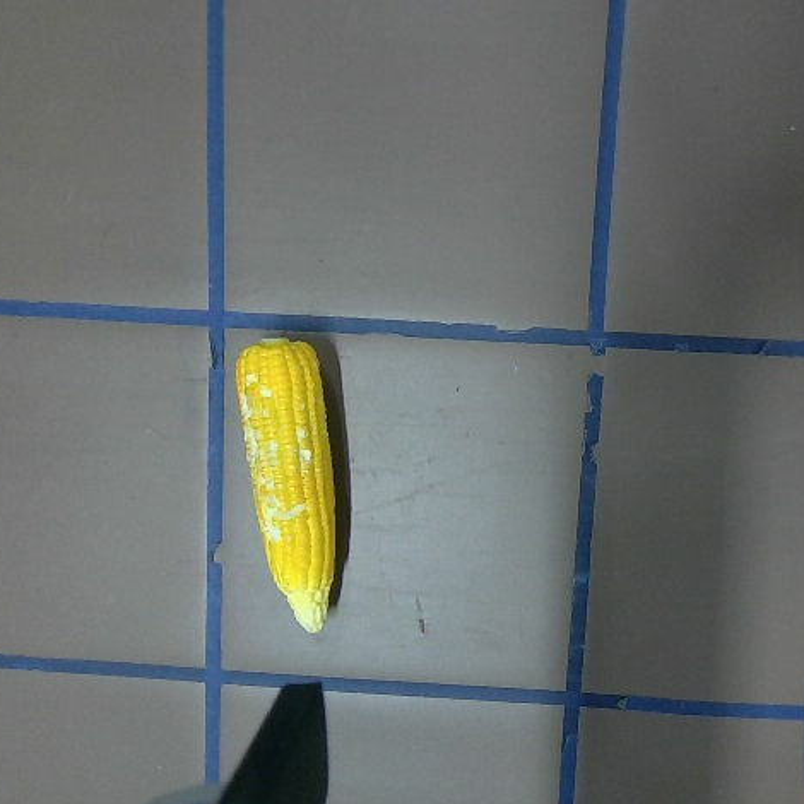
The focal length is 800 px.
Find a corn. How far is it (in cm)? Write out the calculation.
Pixel: (279, 385)
Edges: (273, 338), (312, 632)
Apparent size = √((312 - 273)² + (632 - 338)²) = 297 px
True size ≈ 18.1 cm
Depth = focal length · true size / apparent size = 800 · 18.1 / 297 = 48.8 cm
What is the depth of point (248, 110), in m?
0.471
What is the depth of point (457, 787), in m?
0.535
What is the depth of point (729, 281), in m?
0.481
